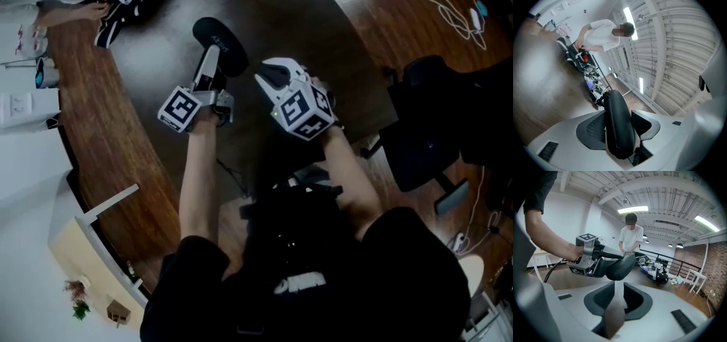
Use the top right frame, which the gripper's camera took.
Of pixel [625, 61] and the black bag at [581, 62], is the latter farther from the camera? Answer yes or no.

no

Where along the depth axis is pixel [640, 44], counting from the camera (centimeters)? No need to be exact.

185

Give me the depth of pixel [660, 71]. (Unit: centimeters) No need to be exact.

147

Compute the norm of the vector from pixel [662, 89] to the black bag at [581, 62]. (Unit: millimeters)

3128

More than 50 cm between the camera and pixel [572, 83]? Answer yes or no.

no

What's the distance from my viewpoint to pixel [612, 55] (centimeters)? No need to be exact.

520

